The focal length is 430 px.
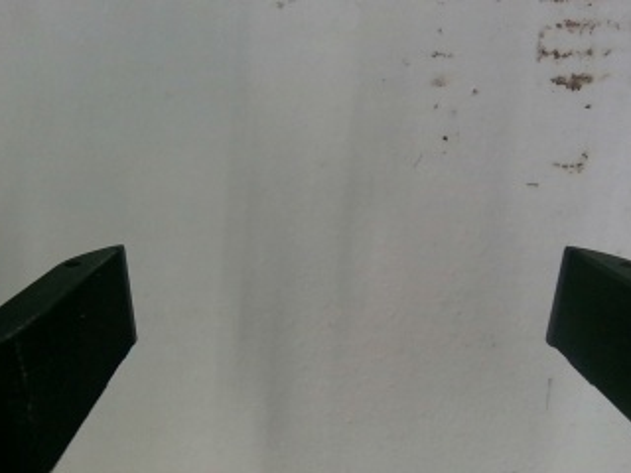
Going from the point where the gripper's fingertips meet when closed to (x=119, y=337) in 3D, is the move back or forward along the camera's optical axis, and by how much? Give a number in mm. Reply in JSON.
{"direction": "back", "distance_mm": 25}

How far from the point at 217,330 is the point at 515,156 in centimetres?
14.1

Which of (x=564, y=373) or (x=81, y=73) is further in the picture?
(x=564, y=373)

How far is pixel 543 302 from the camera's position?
0.603 ft

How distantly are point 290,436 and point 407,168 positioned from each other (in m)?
0.123

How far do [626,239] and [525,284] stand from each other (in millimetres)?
46

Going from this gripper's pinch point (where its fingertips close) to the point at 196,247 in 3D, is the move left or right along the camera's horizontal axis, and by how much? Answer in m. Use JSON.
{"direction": "left", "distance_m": 0.053}

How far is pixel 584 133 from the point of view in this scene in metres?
0.177

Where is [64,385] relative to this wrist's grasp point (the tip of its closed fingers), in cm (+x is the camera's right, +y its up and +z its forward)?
(-4.6, -1.8, -4.3)

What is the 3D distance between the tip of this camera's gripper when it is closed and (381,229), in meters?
0.068

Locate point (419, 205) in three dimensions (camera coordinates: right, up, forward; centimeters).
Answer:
(4.2, 1.2, 17.7)

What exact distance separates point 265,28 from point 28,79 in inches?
3.73

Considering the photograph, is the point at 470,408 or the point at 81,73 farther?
the point at 470,408

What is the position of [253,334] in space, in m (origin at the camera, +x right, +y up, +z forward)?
(-0.026, -0.041, 0.178)

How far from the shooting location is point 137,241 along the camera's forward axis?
171 millimetres

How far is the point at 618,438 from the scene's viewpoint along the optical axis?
0.629ft

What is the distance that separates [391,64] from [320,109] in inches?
1.30

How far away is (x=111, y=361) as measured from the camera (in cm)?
8.5

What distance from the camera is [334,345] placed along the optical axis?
0.592 ft

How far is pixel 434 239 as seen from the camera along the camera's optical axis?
7.02 inches

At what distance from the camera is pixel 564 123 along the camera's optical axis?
0.177 m

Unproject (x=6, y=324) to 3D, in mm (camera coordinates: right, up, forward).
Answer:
(-45, -13, 61)

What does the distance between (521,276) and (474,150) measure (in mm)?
56

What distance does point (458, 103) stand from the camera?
0.173 metres
